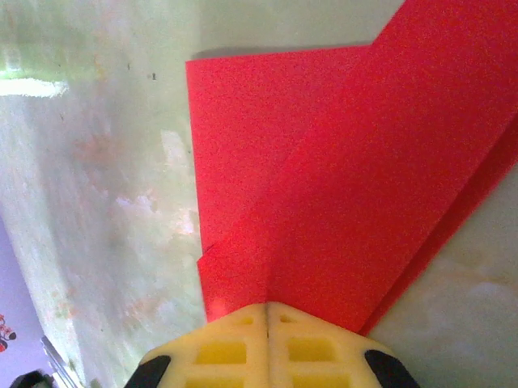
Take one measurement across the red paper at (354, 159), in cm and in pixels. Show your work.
True size ≈ 5.7 cm
Edge pixels: (354, 66), (354, 330)
Apparent size = 330 - 66 = 264 px
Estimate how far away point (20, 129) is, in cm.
25.7
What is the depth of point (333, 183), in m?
0.07
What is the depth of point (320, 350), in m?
0.07
